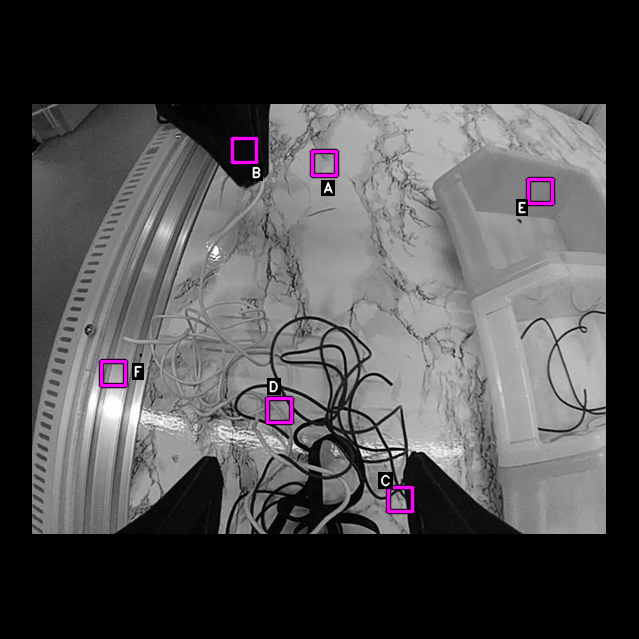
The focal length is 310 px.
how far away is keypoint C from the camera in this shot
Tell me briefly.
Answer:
Its depth is about 178 millimetres.
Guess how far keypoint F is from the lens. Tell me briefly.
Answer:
About 219 millimetres.
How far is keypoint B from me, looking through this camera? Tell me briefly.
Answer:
Close to 126 millimetres.
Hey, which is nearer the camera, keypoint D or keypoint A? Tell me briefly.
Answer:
That would be keypoint D.
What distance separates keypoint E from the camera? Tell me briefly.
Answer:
The camera is 234 millimetres from keypoint E.
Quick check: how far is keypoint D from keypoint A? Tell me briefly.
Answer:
roughly 250 millimetres
